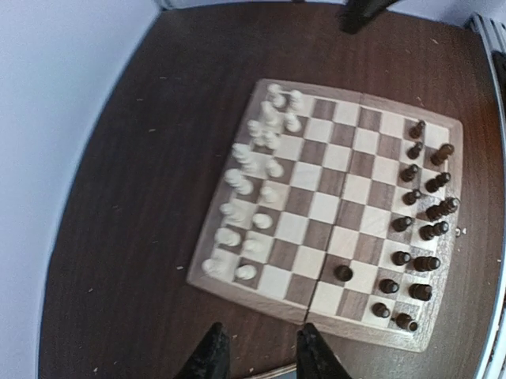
<question>how about the dark pawn at (x=443, y=178), up or down from the gripper's centerline in the gripper cam?</question>
<answer>up</answer>
<question>how far is the board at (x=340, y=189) in front of gripper along the direction its pointing
I need it in centimeters.</question>
<answer>20.2 cm</answer>
<question>Tell me whether the dark pawn at (x=443, y=178) is left or right of the end effector.</question>
<answer>right</answer>
<question>From this vantage point, how far off is the dark pawn at (x=443, y=178) (centimeters)?</question>
<answer>22.7 cm</answer>
<question>How far apart sideways are the gripper tips and the board, and in what direction (centimeters)?</question>
<answer>right by 8.6 cm</answer>
